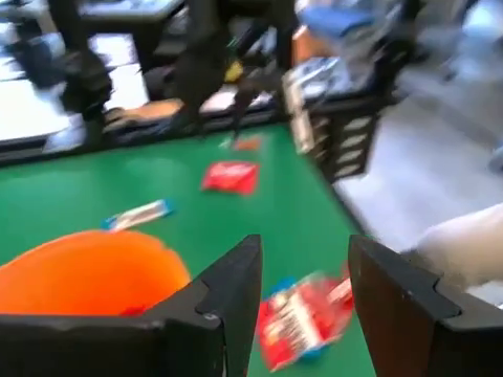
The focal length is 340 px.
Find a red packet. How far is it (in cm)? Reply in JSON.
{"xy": [231, 176], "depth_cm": 56.7}
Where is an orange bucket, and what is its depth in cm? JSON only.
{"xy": [95, 272], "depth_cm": 31.5}
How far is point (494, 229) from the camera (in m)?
0.76
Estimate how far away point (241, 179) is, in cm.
56.4
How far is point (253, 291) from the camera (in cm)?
8.8
